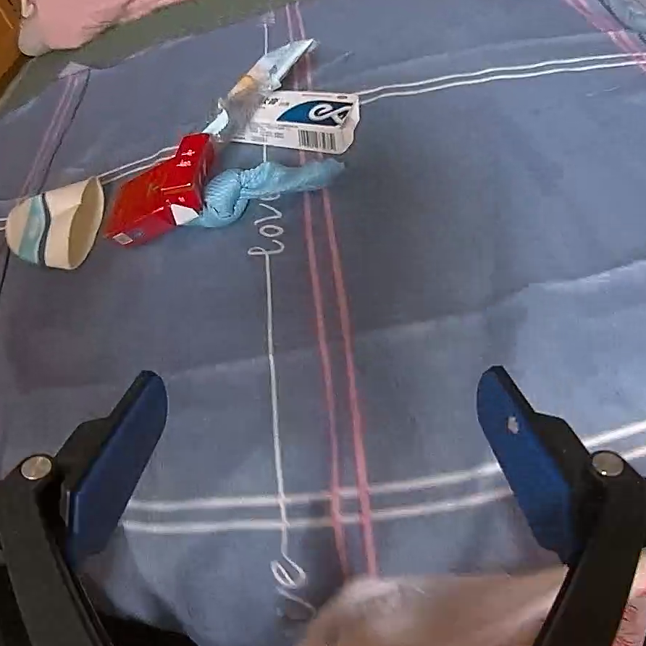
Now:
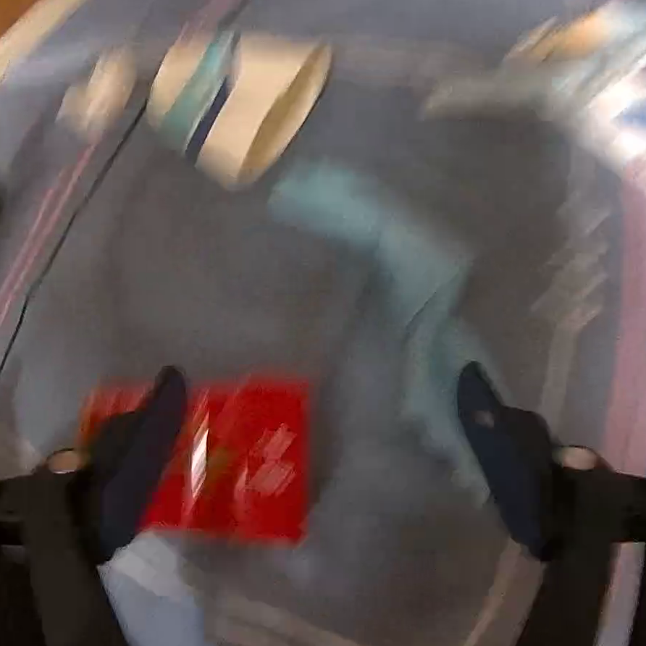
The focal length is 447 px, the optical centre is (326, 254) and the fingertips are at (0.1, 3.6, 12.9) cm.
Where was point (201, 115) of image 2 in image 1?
[39, 238]
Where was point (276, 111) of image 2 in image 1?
[80, 218]
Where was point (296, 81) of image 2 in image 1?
[86, 195]
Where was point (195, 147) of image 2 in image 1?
[42, 258]
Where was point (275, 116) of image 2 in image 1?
[81, 220]
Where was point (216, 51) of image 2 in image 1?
[36, 202]
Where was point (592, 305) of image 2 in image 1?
[284, 239]
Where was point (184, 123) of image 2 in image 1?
[31, 247]
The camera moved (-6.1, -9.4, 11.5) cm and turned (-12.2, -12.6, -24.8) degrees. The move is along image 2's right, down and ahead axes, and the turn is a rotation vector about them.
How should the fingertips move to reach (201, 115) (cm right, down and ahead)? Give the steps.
Match in image 1: (39, 238)
Lens distortion: too large to triangulate
Depth by eye ≈ 23.8 cm
Right of the camera ≈ -7.1 cm
Down from the camera ≈ -7.9 cm
From the fingertips = (right, down, depth) − fingertips = (-7.1, -7.9, 23.8) − (0.1, 3.6, 12.9) = (-7.2, -11.5, 10.9) cm
Between the fingers? no
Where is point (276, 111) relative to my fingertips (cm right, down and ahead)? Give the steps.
Match in image 1: (80, 218)
Lens distortion: too large to triangulate
Depth by eye ≈ 23.3 cm
Right of the camera ≈ -2.7 cm
Down from the camera ≈ -7.8 cm
From the fingertips = (right, down, depth) − fingertips = (-2.7, -7.8, 23.3) − (0.1, 3.6, 12.9) = (-2.8, -11.4, 10.4) cm
Between the fingers? no
